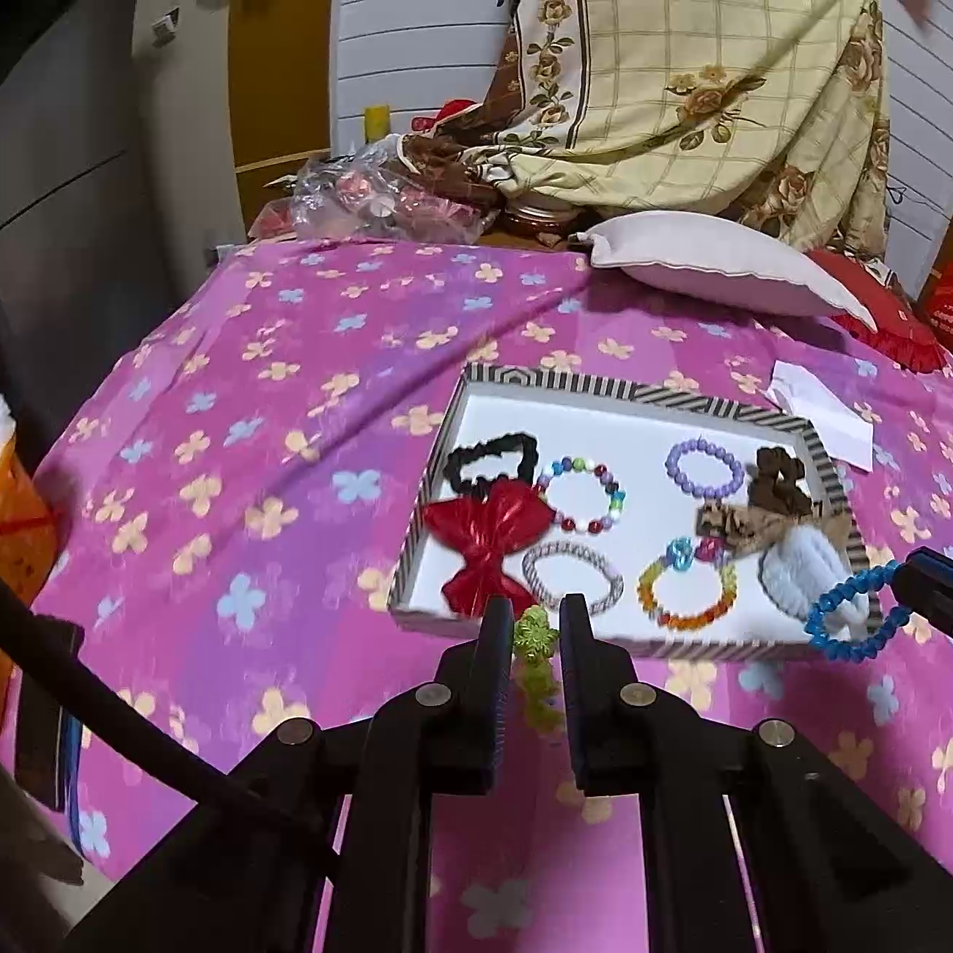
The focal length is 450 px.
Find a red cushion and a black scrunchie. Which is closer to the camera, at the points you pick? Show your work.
Red cushion: at (902, 339), depth ~ 57.0 cm
Black scrunchie: at (515, 441), depth ~ 35.0 cm
Depths: 35.0 < 57.0
Closer to the camera: black scrunchie
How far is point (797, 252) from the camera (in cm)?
50.5
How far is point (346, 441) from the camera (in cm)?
34.9
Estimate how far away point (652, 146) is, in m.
0.721
